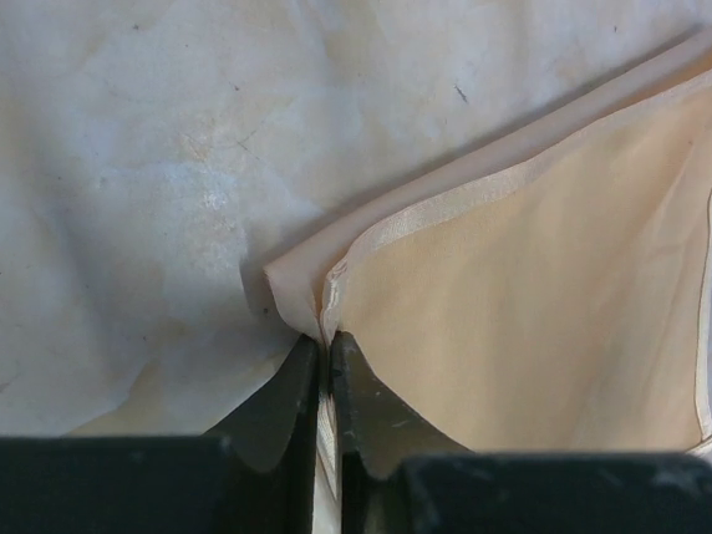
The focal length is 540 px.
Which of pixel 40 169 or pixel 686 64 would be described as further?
pixel 686 64

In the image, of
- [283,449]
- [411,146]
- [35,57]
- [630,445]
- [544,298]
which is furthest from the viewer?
[630,445]

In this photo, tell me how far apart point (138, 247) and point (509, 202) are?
0.401 feet

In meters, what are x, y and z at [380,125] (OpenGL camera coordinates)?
(0.006, 0.039, -0.151)

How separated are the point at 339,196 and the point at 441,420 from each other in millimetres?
96

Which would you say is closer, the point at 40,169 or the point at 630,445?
the point at 40,169

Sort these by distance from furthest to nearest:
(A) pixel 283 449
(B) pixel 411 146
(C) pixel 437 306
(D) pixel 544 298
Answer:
(D) pixel 544 298 → (C) pixel 437 306 → (B) pixel 411 146 → (A) pixel 283 449

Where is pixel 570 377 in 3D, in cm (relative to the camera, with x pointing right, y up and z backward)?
(9.6, -5.0, -24.6)

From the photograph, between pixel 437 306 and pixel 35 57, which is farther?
pixel 437 306

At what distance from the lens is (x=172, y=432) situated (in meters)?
0.133

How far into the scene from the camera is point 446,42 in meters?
0.159

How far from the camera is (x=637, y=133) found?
0.215 meters

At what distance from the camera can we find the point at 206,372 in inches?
5.31

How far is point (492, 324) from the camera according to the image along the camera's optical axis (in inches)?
7.92

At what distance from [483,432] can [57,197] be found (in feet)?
0.573

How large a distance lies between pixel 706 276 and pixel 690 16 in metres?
0.126

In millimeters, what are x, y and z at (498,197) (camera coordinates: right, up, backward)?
(47, 23, -181)

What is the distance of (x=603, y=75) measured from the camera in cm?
20.8

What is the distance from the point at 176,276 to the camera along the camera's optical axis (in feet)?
0.410

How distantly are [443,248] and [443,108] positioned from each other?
0.043m

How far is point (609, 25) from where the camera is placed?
0.203 metres

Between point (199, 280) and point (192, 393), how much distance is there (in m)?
0.030

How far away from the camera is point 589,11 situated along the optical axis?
19.5 centimetres
